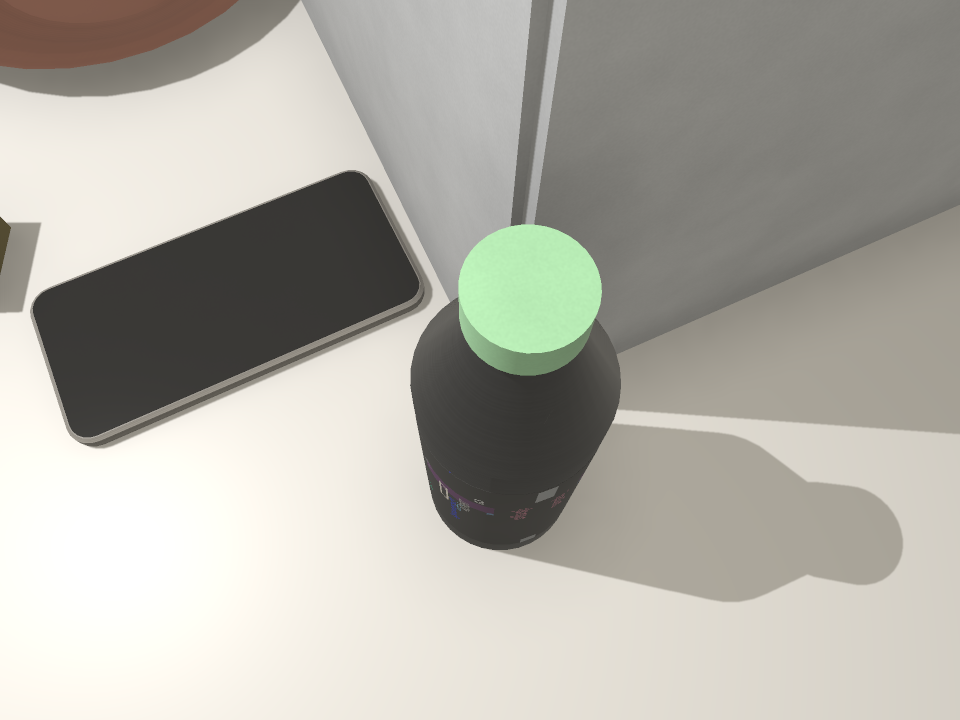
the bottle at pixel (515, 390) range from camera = 7.3 inches
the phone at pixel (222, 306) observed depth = 13.9 inches
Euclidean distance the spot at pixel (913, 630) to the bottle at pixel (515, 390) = 9.0 inches
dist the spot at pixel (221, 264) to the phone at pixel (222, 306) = 0.8 inches
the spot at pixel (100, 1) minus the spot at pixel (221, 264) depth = 2.3 inches
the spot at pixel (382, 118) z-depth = 13.3 inches
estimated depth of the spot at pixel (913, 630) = 12.4 inches
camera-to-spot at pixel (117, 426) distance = 13.1 inches
